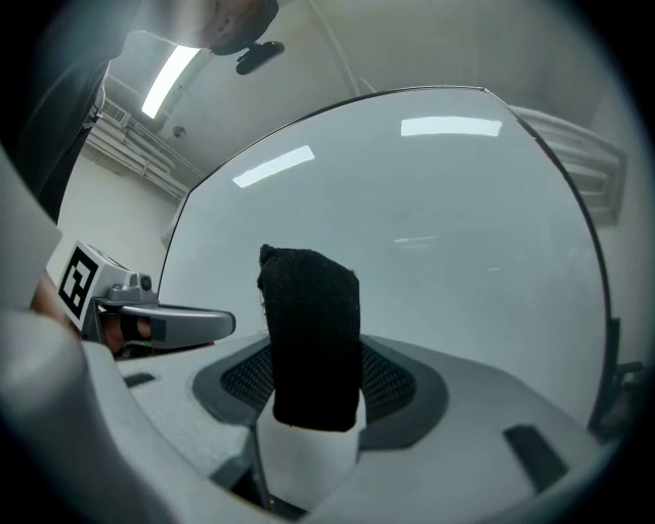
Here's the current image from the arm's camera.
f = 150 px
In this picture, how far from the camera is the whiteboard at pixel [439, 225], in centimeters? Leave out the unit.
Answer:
16.1
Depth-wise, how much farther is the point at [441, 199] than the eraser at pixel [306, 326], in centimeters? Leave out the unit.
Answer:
8.5
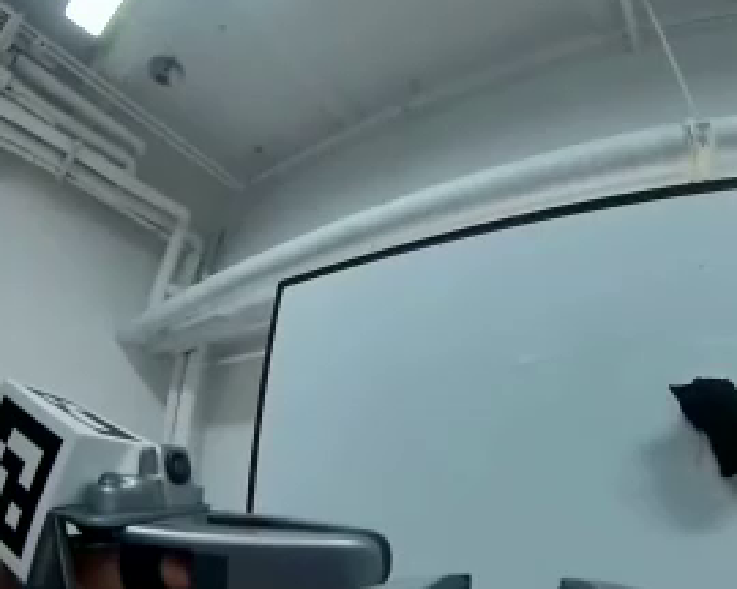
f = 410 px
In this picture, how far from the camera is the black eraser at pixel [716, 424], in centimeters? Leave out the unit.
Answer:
34.2
